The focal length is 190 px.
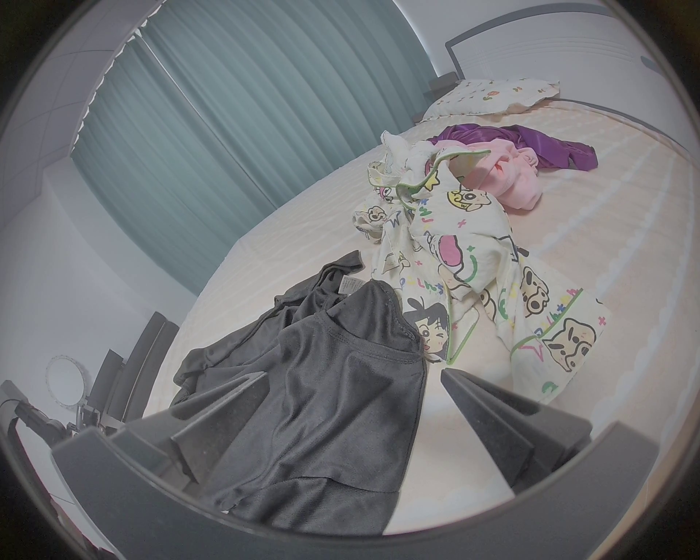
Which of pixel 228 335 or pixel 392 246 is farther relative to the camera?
pixel 228 335

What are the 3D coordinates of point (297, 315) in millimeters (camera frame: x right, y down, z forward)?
(-65, 45, 232)

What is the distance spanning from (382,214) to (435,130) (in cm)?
73.2

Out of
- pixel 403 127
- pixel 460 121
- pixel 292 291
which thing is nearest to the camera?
pixel 292 291

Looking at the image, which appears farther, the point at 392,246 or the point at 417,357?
the point at 392,246

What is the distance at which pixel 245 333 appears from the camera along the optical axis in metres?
0.312

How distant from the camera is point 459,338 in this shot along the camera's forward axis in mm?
147

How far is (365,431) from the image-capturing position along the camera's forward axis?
0.129m

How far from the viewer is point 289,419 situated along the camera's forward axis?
0.162m

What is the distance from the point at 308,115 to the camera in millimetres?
1075

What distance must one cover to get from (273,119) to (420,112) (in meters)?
1.127

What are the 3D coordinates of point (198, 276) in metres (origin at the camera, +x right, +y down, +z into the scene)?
(-1.751, -0.047, 1.838)

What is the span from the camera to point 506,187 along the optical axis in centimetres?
16.2

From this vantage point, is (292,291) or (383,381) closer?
(383,381)

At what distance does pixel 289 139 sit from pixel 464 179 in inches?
57.88

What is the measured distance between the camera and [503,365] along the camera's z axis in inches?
4.39

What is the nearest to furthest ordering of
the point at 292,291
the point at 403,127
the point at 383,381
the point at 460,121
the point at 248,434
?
the point at 383,381
the point at 248,434
the point at 292,291
the point at 460,121
the point at 403,127

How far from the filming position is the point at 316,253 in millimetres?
393

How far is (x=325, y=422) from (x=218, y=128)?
1.822 metres

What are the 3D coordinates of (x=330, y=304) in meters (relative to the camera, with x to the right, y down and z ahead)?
(-0.022, 0.030, 0.228)

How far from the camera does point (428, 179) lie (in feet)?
0.542

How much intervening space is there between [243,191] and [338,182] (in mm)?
1081

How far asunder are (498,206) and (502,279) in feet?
0.206
